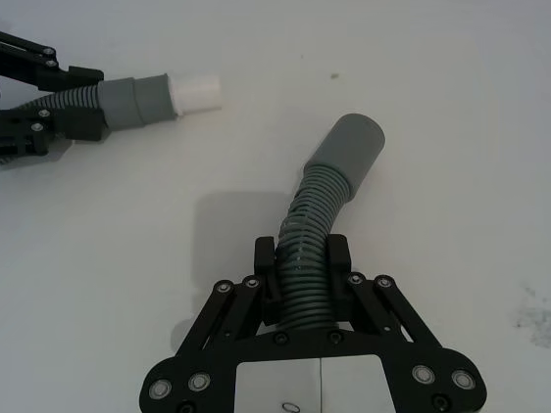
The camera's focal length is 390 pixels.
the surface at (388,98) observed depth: 22.6 cm
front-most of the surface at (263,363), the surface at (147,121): The surface at (263,363)
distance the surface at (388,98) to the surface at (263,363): 17.5 cm
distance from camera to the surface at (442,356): 10.7 cm
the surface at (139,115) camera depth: 20.1 cm
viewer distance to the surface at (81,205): 19.3 cm
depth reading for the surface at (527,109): 22.2 cm
